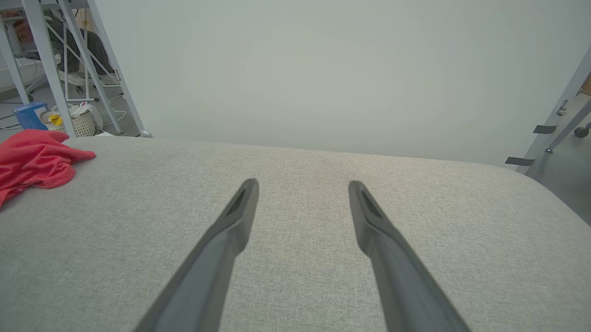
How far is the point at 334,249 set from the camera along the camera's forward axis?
9.42 inches

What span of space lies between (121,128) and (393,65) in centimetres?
143.9

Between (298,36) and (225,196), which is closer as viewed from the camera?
(225,196)

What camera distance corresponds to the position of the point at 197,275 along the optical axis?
6.3cm

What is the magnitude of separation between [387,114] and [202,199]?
444mm

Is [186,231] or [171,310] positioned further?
[186,231]

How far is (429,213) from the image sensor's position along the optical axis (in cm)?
29.0

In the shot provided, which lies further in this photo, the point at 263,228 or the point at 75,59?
the point at 75,59

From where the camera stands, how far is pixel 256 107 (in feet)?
1.998

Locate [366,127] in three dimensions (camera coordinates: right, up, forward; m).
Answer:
(0.179, 0.092, 0.564)

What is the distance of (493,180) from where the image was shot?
0.350m

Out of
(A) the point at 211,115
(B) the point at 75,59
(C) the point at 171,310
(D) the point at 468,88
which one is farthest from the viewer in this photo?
(B) the point at 75,59

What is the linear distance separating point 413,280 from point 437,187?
1.069 ft

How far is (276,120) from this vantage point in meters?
0.615

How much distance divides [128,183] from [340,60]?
1.515ft

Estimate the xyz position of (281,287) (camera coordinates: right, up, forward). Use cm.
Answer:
(-1.2, -11.4, 20.9)

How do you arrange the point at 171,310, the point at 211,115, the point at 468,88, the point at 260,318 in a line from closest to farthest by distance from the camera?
the point at 171,310 < the point at 260,318 < the point at 468,88 < the point at 211,115

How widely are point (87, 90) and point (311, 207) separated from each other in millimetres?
2269

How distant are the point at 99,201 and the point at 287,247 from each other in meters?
0.270

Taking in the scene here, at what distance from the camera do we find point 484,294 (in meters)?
0.206

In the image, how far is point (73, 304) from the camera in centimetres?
19.7

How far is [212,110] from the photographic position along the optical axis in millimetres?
650

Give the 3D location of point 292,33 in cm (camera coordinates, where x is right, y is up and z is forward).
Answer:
(-0.3, 28.4, 48.6)
